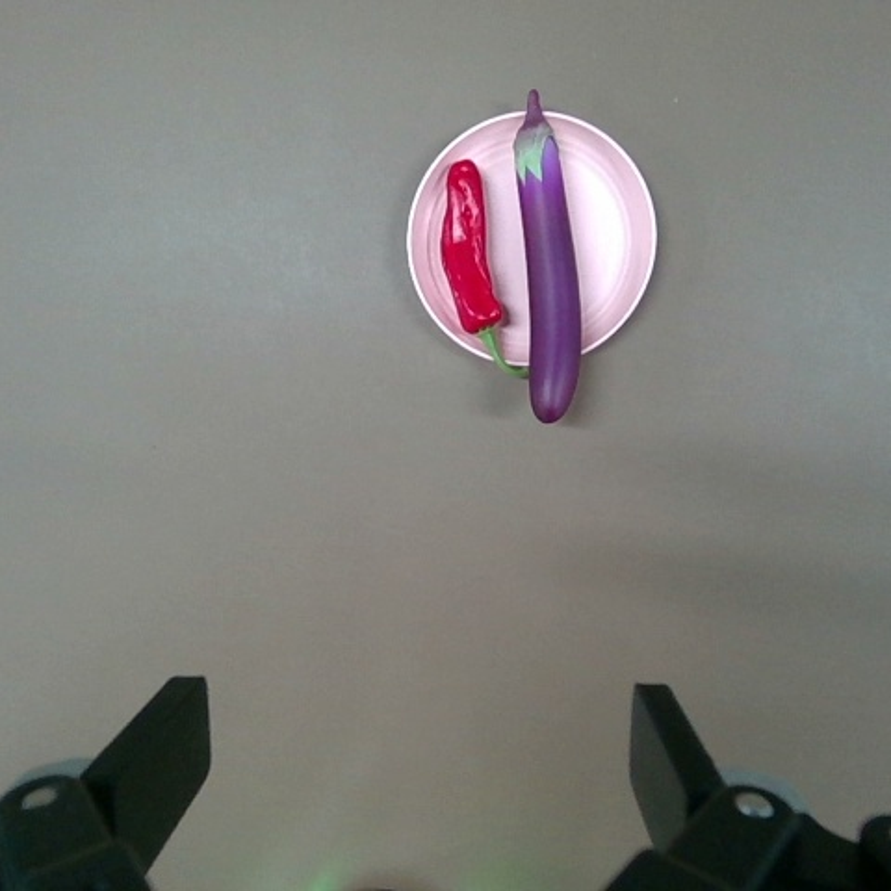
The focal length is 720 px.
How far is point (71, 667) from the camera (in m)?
0.689
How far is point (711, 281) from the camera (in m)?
0.595
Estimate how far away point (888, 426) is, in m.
0.602
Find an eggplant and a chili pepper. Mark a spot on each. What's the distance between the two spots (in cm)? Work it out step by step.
Eggplant: at (548, 258), depth ≈ 54.6 cm
Chili pepper: at (470, 271), depth ≈ 57.2 cm
Gap in the image plane ≈ 5.9 cm
Depth gap = 57.2 - 54.6 = 2.6 cm
Straight-line distance = sqrt(gap in the image plane^2 + depth gap^2) = sqrt(5.9^2 + 2.6^2) = 6.4 cm
